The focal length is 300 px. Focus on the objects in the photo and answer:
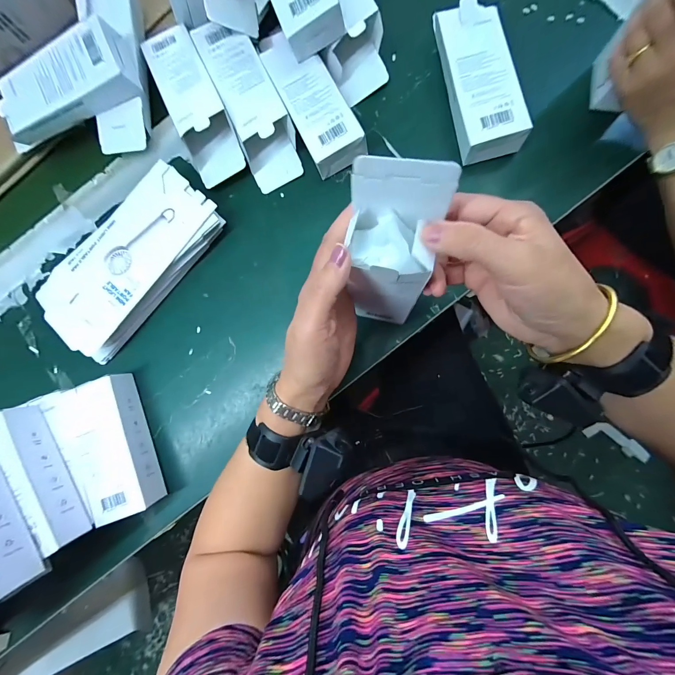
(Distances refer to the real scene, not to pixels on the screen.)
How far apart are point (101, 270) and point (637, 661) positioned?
53.4 cm

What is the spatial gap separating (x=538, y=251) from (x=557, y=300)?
1.26 inches

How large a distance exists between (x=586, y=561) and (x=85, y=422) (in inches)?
19.09

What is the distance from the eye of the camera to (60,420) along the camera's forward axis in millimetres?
359

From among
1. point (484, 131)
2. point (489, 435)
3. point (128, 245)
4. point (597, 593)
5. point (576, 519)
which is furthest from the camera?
point (489, 435)

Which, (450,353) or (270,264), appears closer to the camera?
(270,264)

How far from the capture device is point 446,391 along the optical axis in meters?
0.486

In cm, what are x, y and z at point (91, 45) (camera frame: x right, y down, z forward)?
(-28.2, -33.5, 34.7)

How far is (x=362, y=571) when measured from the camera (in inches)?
7.44

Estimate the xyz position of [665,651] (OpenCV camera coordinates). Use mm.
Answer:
(150, 143, 138)

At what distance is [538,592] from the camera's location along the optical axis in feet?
0.555

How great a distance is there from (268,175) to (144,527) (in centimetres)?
47.3

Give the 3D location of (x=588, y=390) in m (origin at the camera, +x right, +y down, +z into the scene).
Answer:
(0.195, 0.041, 0.234)

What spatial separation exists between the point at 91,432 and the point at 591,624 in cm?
47.3

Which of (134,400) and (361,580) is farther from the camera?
(134,400)

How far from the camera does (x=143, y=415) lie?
0.386m

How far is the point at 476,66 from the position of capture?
0.342 m

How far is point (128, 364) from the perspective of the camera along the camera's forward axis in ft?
1.329

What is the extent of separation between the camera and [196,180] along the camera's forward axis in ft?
1.298

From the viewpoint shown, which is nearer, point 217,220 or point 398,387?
point 217,220

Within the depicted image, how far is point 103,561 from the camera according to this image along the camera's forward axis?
1.266 feet

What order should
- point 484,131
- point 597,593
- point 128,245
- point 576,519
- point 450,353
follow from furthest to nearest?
point 450,353 > point 128,245 > point 484,131 > point 576,519 > point 597,593

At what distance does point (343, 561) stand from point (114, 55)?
55.8 cm
